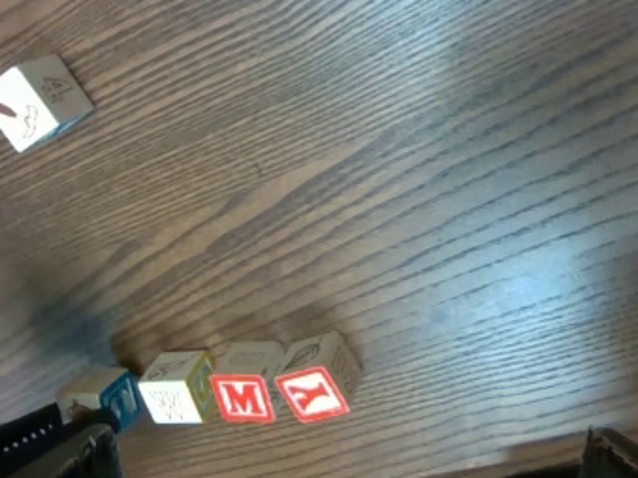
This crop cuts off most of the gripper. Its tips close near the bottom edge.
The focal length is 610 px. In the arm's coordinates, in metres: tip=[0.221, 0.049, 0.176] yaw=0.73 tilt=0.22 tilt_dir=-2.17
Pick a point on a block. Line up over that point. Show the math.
Block: at (36, 100)
Spot straight below the gripper: (445, 118)
Error right in the picture: about -0.175 m
Error up in the picture: about 0.004 m
Picture right, in the arm's axes = (cos(yaw), sin(yaw)) = (cos(0.73), sin(0.73)) = (0.745, 0.667)
Picture up, in the arm's axes = (-sin(yaw), cos(yaw)) = (-0.667, 0.745)
Move = error right * picture right + error up * picture up = -0.175 * (0.745, 0.667) + 0.004 * (-0.667, 0.745) = (-0.133, -0.114) m
Target = tip + move = (0.221, 0.049) + (-0.133, -0.114) = (0.088, -0.065) m
Length of the move = sqrt((-0.133)^2 + (-0.114)^2) = 0.175 m
Lined up already (within 0.02 m)? 0.175 >= 0.02, so no
